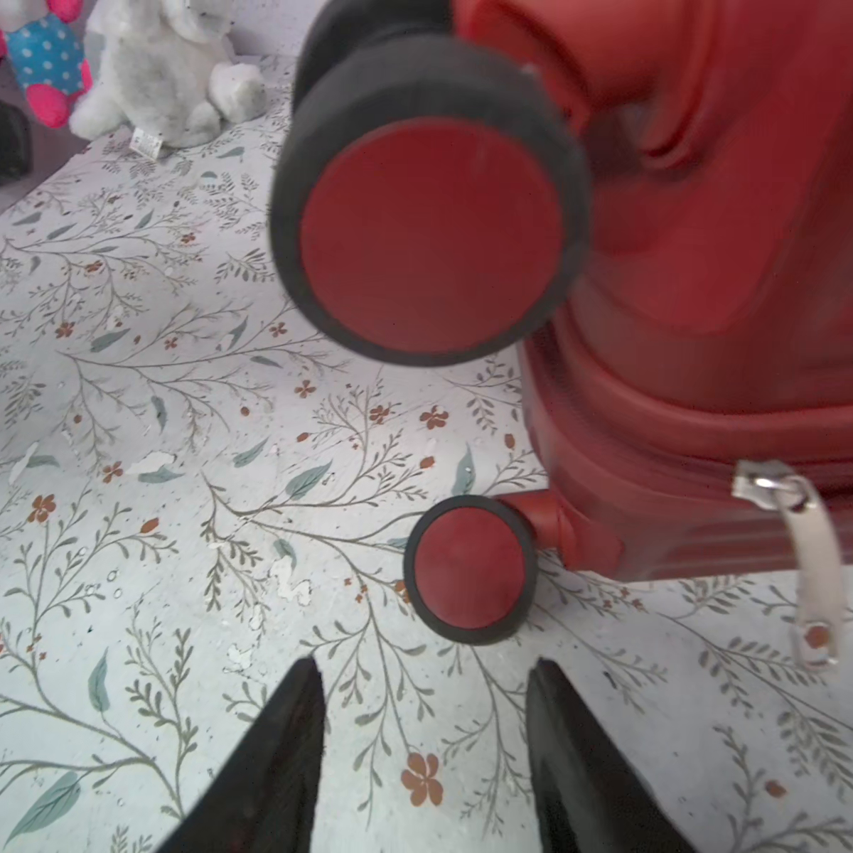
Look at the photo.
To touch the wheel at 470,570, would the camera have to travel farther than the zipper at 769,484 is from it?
yes

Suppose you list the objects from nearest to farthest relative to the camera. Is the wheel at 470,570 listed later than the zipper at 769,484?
yes

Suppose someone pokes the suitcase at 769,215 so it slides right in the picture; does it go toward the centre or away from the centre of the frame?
away from the centre

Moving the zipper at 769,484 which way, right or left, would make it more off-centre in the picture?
right

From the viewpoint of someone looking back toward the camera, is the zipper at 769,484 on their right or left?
left

